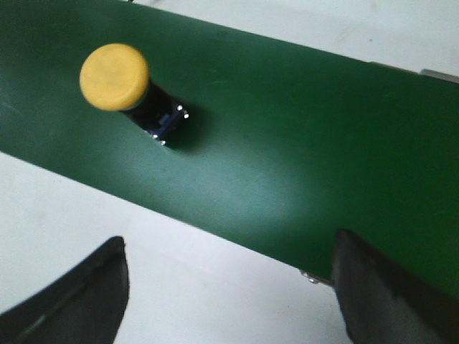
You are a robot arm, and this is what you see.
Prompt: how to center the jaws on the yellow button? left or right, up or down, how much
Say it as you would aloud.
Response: left: six centimetres and up: five centimetres

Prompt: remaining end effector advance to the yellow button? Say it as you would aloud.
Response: seven centimetres

